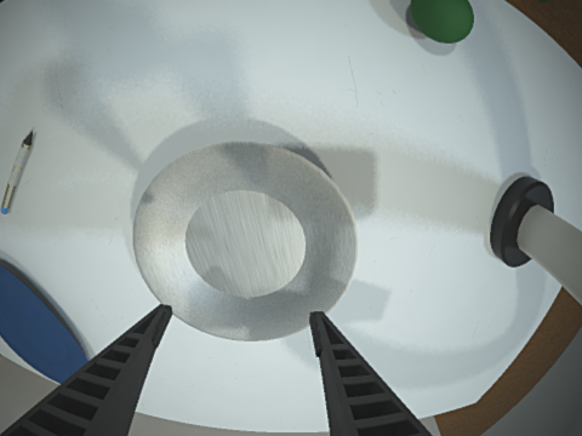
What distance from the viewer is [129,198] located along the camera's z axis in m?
0.171

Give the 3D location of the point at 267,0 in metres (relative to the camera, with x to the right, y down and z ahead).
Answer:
(-0.011, -0.139, 0.128)

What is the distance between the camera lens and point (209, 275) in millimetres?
195

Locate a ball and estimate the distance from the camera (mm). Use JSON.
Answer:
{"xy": [441, 12], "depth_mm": 103}

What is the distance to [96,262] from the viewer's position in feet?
0.621

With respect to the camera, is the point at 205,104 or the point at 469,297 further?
the point at 469,297

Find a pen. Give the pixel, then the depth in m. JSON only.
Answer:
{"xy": [16, 172], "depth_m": 0.141}

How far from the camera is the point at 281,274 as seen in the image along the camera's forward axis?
7.81 inches

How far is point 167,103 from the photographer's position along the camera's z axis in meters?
0.149

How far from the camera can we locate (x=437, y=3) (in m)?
0.101

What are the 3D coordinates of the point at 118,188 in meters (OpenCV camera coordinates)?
(-0.128, -0.024, 0.167)

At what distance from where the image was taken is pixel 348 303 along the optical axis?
0.219 m

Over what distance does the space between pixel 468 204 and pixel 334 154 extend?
0.416 ft

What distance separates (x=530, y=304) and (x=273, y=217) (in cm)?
38.4

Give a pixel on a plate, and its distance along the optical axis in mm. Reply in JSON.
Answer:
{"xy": [245, 240], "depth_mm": 186}

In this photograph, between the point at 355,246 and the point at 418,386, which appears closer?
the point at 355,246

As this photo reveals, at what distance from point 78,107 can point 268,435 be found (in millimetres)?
648

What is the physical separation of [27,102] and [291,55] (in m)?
0.222

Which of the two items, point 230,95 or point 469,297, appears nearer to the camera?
point 230,95

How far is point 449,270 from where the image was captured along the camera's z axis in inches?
8.45
